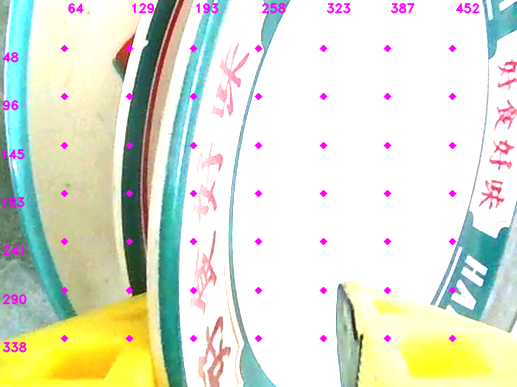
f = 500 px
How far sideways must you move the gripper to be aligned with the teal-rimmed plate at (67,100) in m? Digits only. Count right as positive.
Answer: -0.036
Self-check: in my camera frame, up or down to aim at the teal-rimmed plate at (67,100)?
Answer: up
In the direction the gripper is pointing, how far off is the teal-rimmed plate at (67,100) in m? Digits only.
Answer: 0.014
